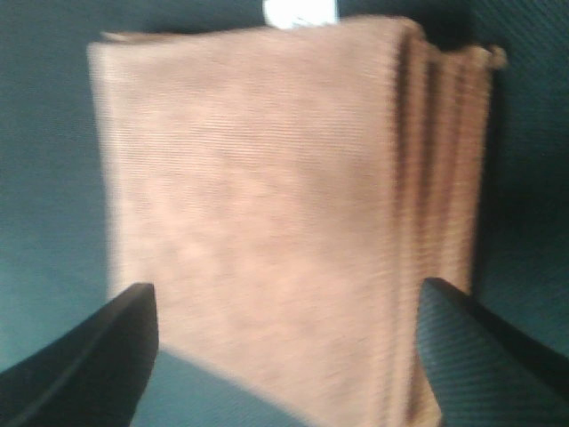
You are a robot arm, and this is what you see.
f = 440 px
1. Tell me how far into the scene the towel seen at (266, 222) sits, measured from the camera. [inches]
6.3
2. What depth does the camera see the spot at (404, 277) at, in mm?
136
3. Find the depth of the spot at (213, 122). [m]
0.165
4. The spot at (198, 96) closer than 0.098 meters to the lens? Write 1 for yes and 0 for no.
0
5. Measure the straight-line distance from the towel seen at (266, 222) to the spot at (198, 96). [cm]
5.3
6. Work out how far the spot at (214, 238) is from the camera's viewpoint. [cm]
17.8
